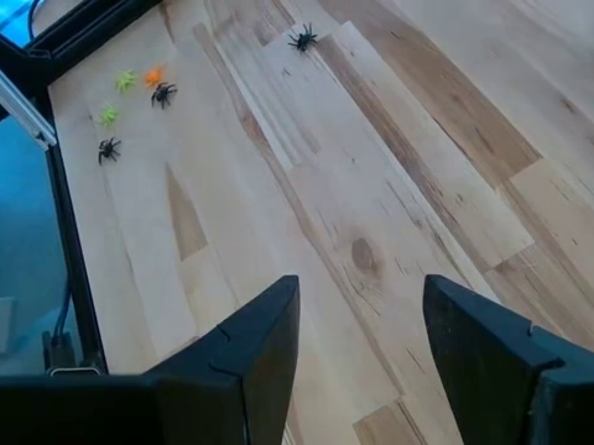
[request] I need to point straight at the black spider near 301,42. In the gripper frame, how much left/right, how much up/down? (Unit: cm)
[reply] left: 4.1 and up: 8.4
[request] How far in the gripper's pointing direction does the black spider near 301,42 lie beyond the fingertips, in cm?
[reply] 35.8
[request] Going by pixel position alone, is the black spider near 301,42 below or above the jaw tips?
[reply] above
